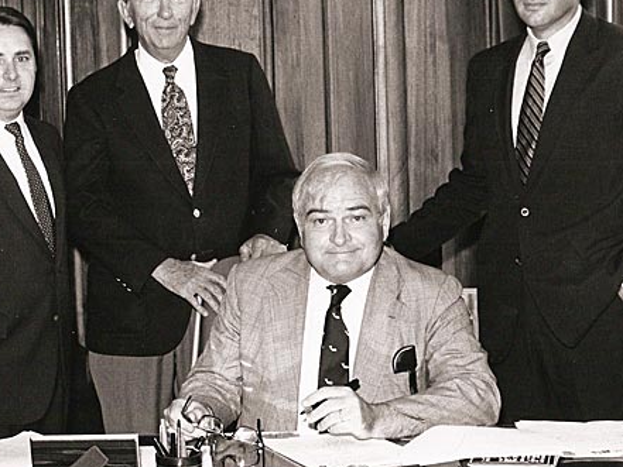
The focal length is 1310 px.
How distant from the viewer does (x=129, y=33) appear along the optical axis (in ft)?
15.3

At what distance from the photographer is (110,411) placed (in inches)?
155

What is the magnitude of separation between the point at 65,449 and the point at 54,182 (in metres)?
1.34

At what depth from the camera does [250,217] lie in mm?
3953

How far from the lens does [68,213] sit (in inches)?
147

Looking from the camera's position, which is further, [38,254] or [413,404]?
[38,254]

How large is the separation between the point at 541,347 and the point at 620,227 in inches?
16.0

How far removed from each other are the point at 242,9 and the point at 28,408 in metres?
1.90

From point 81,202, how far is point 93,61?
1072 mm

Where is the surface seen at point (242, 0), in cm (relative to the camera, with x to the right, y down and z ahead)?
(-26, -87, 484)

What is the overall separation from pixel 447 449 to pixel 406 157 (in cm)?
278

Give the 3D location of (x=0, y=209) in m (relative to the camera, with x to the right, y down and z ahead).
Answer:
(-0.85, -0.07, 3.56)

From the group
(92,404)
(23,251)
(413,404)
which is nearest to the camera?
(413,404)

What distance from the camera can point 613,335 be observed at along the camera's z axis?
3.68 metres

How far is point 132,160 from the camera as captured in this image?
3.83 m

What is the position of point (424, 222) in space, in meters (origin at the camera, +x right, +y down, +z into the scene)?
(0.36, -0.04, 4.11)

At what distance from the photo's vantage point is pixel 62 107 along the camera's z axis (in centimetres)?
470

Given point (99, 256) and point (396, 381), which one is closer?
point (396, 381)

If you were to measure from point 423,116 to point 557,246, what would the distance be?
1635 mm

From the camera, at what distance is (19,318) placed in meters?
3.57

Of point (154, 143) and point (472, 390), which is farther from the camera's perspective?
point (154, 143)

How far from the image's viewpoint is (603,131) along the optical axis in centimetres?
367

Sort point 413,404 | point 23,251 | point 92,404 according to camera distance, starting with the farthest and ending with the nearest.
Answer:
point 92,404
point 23,251
point 413,404
